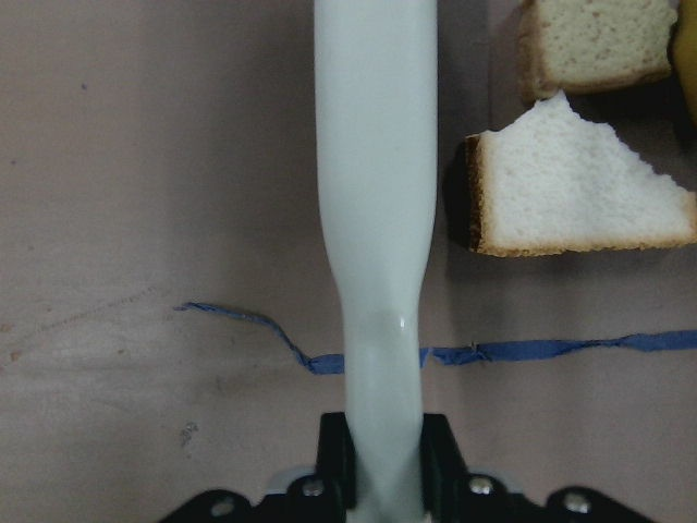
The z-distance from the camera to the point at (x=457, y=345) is 25 cm.
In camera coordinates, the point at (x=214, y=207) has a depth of 24 cm.
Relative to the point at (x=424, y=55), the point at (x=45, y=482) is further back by 10 cm.
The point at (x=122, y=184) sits 24 cm from the camera.
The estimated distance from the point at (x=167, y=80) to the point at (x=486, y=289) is 18 cm.
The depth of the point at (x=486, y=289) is 25 cm.
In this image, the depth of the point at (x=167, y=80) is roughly 24 cm.
